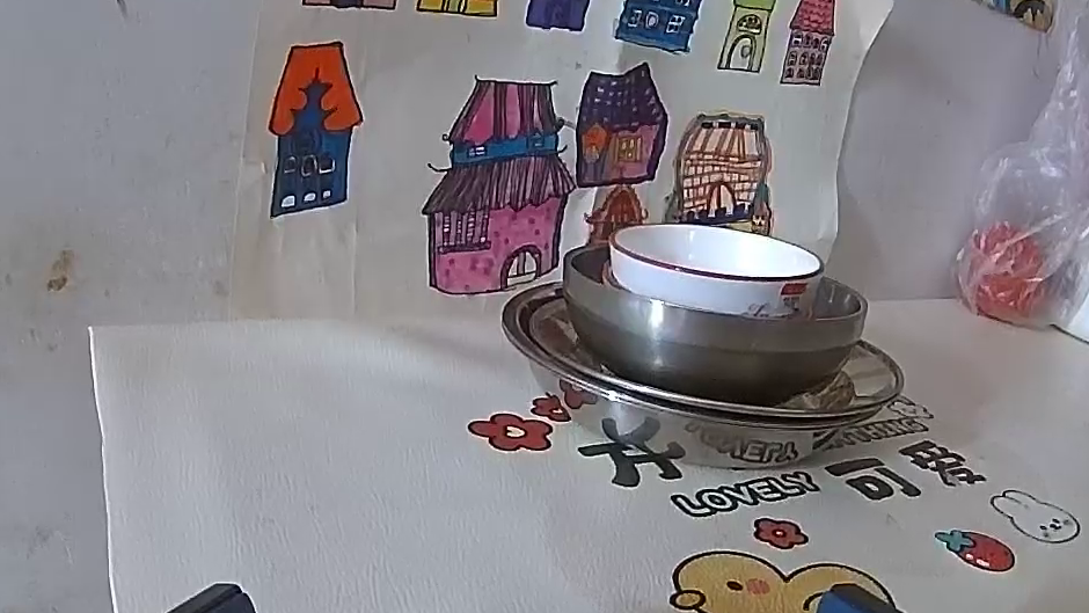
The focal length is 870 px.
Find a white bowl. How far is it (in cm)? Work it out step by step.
Pixel: (754, 283)
Endpoints: (611, 256), (813, 283)
Apparent size = √((813 − 611)² + (283 − 256)²) = 204 px
Real size ≈ 7.8 cm
Depth = focal length × real size / apparent size = 870 × 7.8 / 204 = 33.3 cm
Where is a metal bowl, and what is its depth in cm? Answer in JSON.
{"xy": [754, 362], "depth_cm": 30.8}
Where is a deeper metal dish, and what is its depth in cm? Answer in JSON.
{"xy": [722, 435], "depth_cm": 31.0}
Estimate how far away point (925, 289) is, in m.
0.62
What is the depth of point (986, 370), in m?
0.48
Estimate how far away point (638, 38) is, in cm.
43.2
